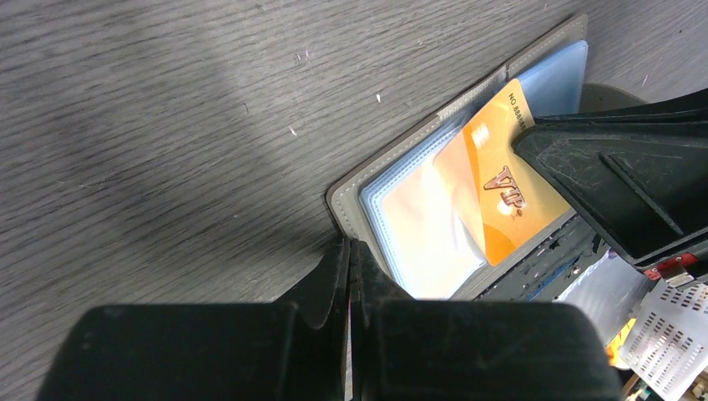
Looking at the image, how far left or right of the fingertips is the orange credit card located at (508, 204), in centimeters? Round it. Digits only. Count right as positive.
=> +9
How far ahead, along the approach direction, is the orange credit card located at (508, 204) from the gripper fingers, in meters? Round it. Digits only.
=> 0.04
